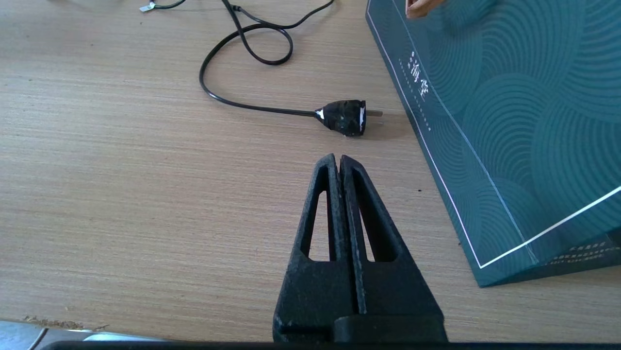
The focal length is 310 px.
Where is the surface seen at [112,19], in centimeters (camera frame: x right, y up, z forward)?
(-22.9, 18.0, 35.4)

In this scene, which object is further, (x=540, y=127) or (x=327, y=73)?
(x=327, y=73)

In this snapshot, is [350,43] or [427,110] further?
[350,43]

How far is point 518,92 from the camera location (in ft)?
0.496

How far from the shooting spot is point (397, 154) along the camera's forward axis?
26.0 centimetres

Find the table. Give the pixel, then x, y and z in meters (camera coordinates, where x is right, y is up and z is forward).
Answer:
(121, 170), at (-0.155, 0.004, 0.252)

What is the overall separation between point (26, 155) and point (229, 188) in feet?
0.584

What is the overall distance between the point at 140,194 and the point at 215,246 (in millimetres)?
77

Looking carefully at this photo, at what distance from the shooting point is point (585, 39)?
0.381 ft

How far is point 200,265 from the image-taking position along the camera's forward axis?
0.212m

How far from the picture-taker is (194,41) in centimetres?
33.7

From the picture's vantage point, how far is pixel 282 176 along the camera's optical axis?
25.0 cm

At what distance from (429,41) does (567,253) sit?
16.0cm

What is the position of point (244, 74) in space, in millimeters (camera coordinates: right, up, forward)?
(-68, 102, 313)

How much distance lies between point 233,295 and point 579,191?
0.192m

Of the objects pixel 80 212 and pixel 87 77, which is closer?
pixel 80 212

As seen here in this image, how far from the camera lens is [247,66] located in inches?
12.54

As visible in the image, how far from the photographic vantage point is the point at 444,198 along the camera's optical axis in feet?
0.760
